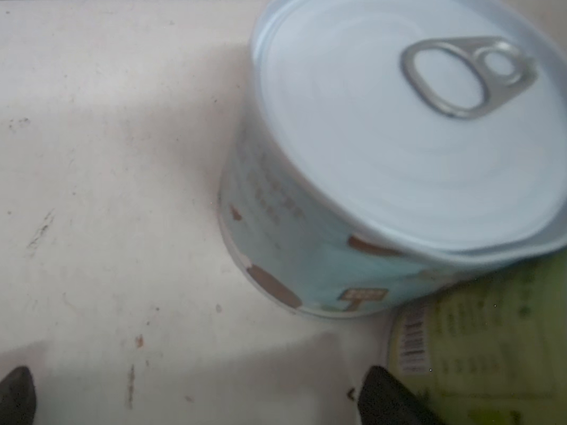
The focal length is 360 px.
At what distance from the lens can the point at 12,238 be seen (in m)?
0.101

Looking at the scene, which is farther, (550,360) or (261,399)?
(261,399)

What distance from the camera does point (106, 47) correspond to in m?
0.140

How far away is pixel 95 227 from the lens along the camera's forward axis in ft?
0.364

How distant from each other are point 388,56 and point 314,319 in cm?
7.5

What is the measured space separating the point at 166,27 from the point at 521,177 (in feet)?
0.467

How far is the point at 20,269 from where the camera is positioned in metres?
0.099

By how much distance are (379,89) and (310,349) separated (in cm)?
7.5

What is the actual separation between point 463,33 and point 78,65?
13.5 centimetres

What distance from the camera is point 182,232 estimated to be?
120mm

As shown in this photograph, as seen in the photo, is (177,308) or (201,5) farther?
(201,5)

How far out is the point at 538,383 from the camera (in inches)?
3.01

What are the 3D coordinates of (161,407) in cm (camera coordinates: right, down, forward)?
(-3.5, 5.2, 9.9)

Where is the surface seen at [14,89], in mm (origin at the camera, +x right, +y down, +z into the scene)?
(-107, -46, 120)

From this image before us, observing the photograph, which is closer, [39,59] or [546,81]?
[546,81]

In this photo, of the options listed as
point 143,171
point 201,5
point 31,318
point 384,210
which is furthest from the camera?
point 201,5

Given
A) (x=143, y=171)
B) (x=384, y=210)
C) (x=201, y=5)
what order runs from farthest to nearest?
(x=201, y=5), (x=143, y=171), (x=384, y=210)

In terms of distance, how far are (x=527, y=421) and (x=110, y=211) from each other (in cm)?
11.3

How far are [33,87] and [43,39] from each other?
0.085ft

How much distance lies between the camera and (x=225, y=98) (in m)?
0.147

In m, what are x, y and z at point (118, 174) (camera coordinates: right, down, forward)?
(-0.060, -0.013, 0.120)

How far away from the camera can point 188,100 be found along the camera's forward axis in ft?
0.464

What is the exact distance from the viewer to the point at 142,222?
0.382ft
